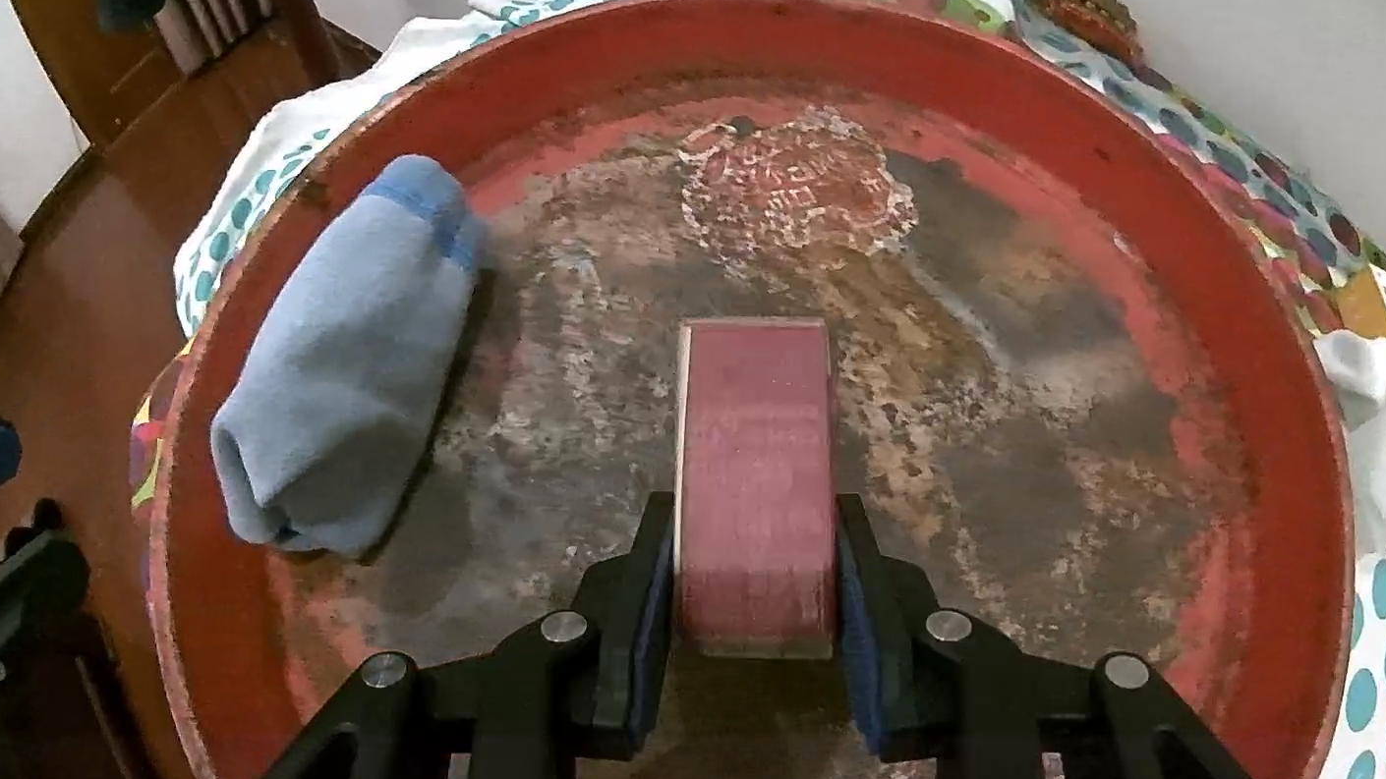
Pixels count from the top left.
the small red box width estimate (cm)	3.0
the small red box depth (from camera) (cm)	11.2
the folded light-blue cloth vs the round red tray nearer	folded light-blue cloth
